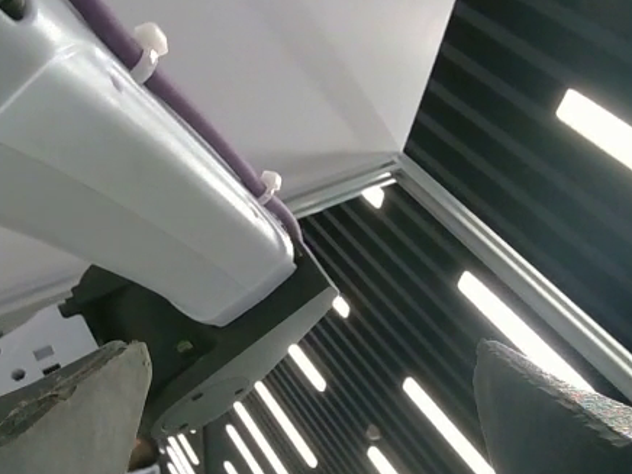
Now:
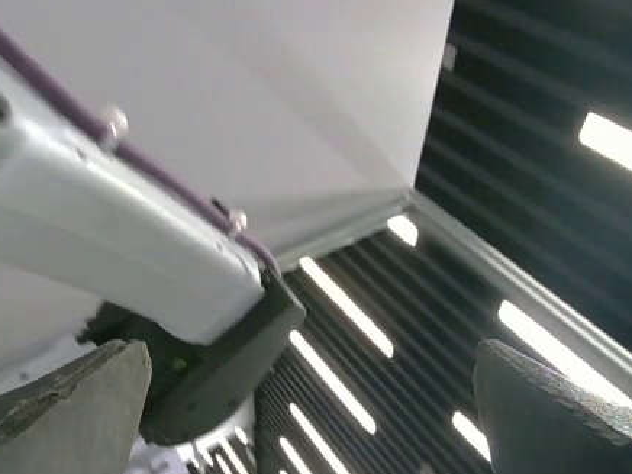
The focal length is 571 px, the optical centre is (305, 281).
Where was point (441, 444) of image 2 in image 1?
[390, 407]
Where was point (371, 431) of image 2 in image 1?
[321, 389]
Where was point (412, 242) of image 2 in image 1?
[378, 207]
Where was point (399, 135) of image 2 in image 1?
[401, 95]
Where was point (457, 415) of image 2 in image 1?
[408, 380]
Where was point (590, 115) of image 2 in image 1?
[570, 91]
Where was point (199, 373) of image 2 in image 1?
[209, 359]
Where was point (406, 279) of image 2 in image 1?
[369, 242]
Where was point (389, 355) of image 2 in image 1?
[344, 316]
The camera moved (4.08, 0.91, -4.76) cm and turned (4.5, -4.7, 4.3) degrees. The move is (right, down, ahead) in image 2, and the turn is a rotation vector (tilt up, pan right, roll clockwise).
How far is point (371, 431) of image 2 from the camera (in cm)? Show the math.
Same point in image 1: (321, 389)
Lens distortion: small
Corrected for the turn = (321, 389) rotated by (-4.5, 4.7, -4.3) degrees = (379, 434)
Shift in x = 379 − 371 = 8 px, too small to triangulate
Depth by eye ≈ 365.6 cm
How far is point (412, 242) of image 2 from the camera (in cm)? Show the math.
Same point in image 1: (378, 207)
Lens distortion: small
Corrected for the turn = (378, 207) rotated by (-4.5, 4.7, -4.3) degrees = (421, 244)
Shift in x = 421 − 412 = 9 px, too small to triangulate
Depth by eye ≈ 296.1 cm
